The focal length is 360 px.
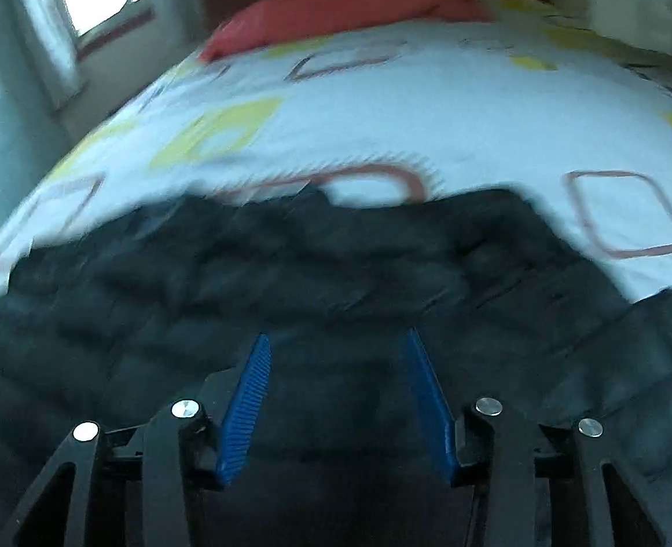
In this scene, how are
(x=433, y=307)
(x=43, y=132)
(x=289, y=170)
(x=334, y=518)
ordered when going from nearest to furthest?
(x=334, y=518), (x=433, y=307), (x=289, y=170), (x=43, y=132)

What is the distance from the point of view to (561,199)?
234 mm

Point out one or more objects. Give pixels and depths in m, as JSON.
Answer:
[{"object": "white sheet", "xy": [449, 123], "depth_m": 0.341}, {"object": "jacket", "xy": [275, 268], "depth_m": 0.207}, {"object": "red pillow", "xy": [351, 7], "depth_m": 0.796}]

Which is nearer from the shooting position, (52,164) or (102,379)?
(102,379)

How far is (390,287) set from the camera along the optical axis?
183mm

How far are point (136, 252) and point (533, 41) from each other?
0.804 m

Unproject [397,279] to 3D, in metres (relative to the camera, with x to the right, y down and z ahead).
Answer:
(0.032, 0.003, 0.184)

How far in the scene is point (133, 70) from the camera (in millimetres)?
1445

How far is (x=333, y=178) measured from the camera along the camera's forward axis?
1.021ft

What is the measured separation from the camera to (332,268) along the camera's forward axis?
19.8 centimetres

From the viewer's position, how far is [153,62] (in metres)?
1.410

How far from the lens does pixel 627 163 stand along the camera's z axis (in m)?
0.244

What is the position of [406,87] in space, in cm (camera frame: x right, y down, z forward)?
(9.7, -25.3, 43.2)

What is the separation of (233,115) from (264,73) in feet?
0.780

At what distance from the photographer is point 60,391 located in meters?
0.172

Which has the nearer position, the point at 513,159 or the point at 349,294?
the point at 349,294

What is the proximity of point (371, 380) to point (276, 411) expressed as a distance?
45 millimetres

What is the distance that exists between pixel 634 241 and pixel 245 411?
10.57 inches
